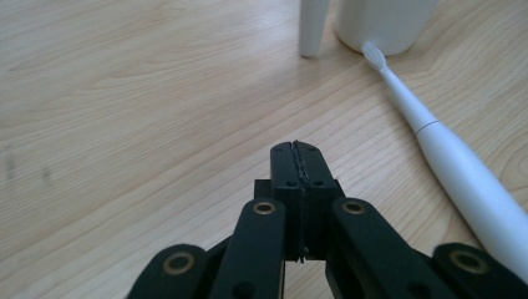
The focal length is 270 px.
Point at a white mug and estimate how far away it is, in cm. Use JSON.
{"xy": [385, 21], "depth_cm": 19.3}
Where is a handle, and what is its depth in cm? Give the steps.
Position in the image: (309, 39)
Edges: (300, 27), (323, 28)
Apparent span = √((323 - 300)² + (28 - 27)²) = 23 px
Actual span ≈ 1.7 cm
Depth = focal length × actual span / apparent span = 270 × 1.7 / 23 = 20.0 cm
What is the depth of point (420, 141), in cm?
17.3
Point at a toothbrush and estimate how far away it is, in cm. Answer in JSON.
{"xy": [496, 217], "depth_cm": 13.9}
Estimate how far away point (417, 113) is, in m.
0.176
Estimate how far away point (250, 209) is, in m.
0.073
